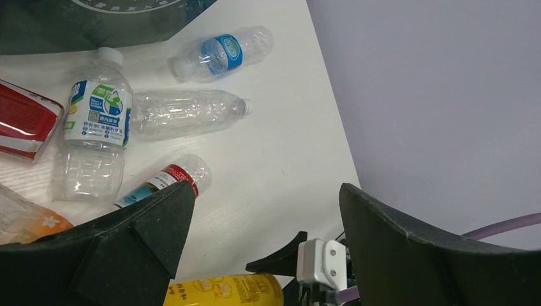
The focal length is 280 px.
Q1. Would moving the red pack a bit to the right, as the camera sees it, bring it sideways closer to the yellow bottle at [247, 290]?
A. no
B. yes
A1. B

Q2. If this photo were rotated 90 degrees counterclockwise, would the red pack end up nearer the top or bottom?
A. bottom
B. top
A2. A

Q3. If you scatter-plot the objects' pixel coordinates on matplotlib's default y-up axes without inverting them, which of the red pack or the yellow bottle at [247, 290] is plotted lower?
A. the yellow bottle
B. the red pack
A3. B

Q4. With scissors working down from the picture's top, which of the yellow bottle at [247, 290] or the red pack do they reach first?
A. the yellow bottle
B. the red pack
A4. B

